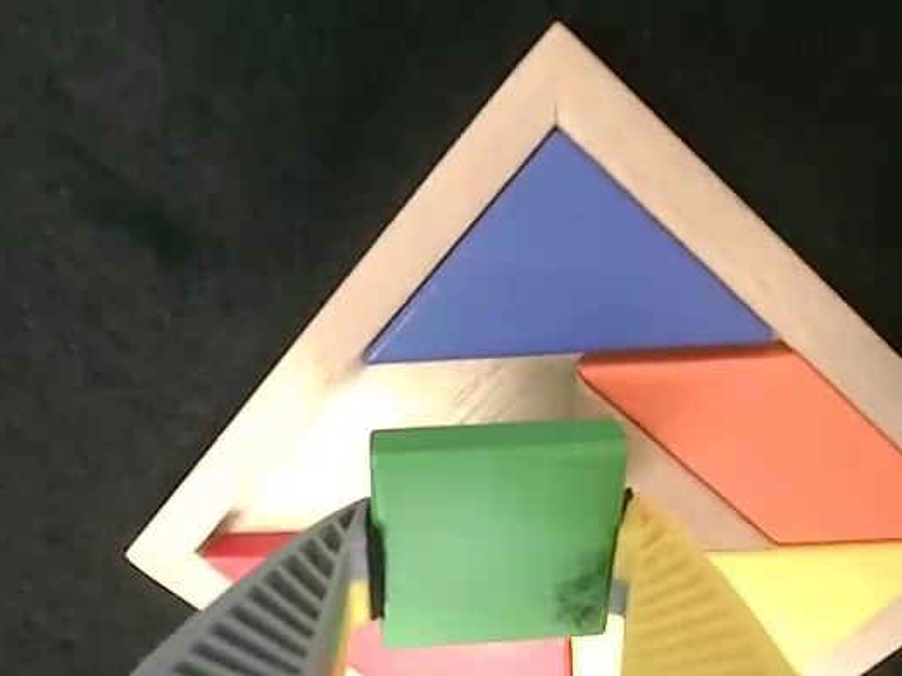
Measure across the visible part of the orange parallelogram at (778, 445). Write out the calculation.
Actual size ~ 2.6 cm
Opposite edges: (729, 504), (831, 384)
Size in pixels = sqrt((831 - 729)**2 + (504 - 384)**2) = 157 px
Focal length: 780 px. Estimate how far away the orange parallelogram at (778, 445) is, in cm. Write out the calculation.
Depth = focal length * actual size / size in pixels = 780 * 2.6 / 157 = 12.9 cm
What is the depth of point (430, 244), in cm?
12.3
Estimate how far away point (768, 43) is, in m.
0.113
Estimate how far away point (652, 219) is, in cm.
11.9
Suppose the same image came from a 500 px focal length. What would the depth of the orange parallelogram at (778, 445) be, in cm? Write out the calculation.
Depth = focal length * actual size / size in pixels = 500 * 2.6 / 157 = 8.3 cm
